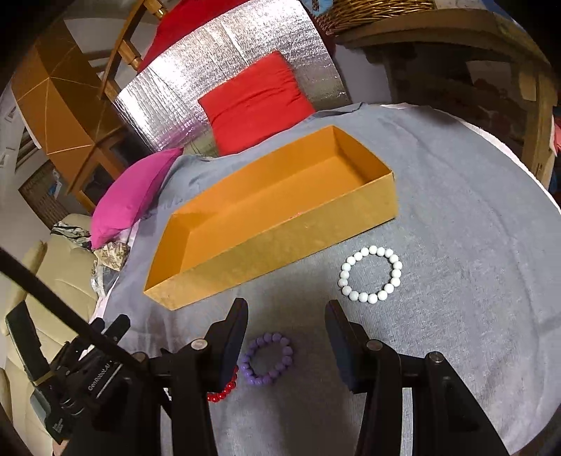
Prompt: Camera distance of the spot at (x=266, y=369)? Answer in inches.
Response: around 7 in

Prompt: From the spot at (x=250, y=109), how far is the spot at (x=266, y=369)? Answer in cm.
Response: around 83 cm

